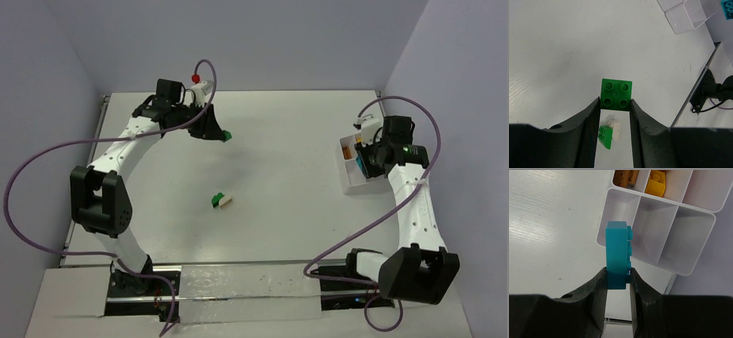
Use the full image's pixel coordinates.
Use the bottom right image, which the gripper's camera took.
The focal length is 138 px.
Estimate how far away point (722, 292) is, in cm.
27.2
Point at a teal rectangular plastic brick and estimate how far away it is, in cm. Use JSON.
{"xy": [617, 252], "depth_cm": 12.2}
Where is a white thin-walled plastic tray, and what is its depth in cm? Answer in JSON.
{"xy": [691, 245], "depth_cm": 21.6}
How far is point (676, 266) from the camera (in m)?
0.227
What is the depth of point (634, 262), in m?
0.334
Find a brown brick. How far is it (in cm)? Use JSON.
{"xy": [626, 177], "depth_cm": 24.1}
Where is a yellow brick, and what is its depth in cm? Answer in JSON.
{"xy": [656, 178], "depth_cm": 23.8}
